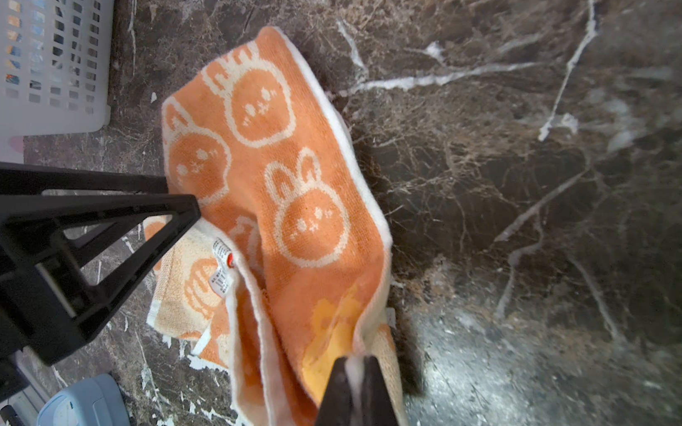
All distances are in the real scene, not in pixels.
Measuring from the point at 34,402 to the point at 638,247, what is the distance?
780 millimetres

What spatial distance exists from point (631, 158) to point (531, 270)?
57 millimetres

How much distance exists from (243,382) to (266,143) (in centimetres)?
12.5

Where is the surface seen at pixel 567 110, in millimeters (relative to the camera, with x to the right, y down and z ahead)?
(98, -41, 116)

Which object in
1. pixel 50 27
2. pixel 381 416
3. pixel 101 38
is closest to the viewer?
pixel 381 416

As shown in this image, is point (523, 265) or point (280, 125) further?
point (280, 125)

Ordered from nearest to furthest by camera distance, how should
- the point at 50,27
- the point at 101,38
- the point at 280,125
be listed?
the point at 280,125 < the point at 50,27 < the point at 101,38

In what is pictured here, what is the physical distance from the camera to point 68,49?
0.270 metres

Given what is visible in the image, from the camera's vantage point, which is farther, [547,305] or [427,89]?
[427,89]

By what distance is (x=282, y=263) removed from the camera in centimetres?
16.5

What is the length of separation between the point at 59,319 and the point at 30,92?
23.7 cm

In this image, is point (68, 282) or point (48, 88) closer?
point (68, 282)

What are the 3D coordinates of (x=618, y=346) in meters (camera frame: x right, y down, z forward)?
(0.115, 0.051, 0.110)

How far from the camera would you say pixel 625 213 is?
0.107m

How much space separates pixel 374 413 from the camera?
66 millimetres

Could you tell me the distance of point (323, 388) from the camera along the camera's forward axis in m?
0.122

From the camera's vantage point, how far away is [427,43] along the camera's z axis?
0.476 feet

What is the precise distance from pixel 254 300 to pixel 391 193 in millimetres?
96

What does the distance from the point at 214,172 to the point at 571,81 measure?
0.195 meters

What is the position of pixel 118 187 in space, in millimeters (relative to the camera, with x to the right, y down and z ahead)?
(-135, -15, 177)

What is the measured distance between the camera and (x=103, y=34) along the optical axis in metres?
0.294

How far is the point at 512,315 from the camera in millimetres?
129

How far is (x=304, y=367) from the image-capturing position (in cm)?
13.1
